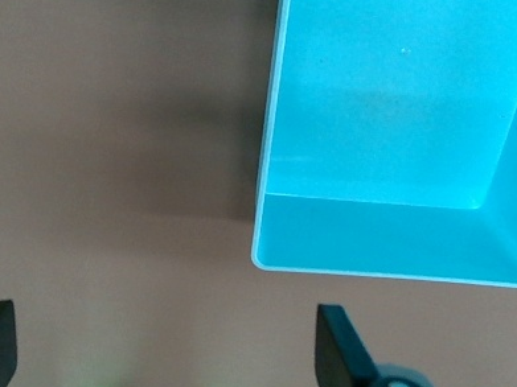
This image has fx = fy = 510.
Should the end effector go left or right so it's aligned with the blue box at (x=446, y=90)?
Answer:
right
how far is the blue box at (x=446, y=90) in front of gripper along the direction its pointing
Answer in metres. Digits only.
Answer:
0.296
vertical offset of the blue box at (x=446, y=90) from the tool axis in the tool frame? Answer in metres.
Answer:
0.062 up
